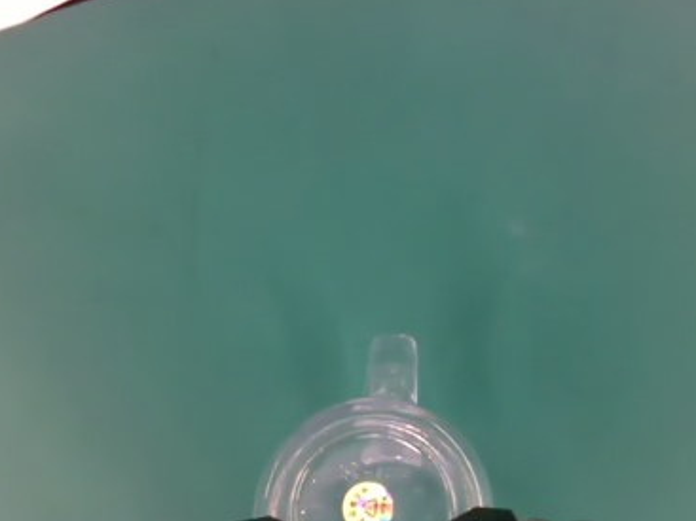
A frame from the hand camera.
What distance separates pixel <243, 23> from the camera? 39.0 cm, roughly.
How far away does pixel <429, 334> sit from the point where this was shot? About 38.9 cm.
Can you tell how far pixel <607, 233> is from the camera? 38.2 cm from the camera.
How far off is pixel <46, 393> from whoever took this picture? Depth: 40.2 cm.
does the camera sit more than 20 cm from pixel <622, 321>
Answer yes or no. yes
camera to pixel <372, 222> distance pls 38.9 cm, roughly.
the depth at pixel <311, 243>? 39.1 cm.
